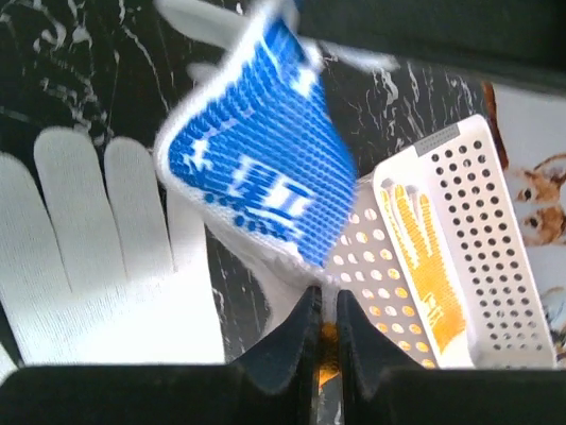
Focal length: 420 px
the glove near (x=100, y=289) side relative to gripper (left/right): left
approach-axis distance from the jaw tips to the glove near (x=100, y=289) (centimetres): 4
